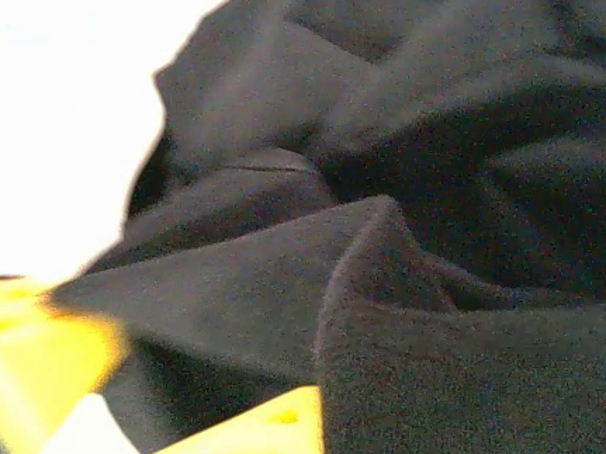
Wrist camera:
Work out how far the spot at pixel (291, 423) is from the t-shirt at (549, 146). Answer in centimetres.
Around 12.3 centimetres
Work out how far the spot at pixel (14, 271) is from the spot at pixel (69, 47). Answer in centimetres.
Around 18.7 centimetres
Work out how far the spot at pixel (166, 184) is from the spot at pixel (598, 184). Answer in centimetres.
Around 22.7 centimetres
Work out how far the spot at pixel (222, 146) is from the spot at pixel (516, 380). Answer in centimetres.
Around 20.0 centimetres
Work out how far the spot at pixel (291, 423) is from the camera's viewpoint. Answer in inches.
Around 3.2 inches
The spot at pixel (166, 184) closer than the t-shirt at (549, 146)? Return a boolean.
False
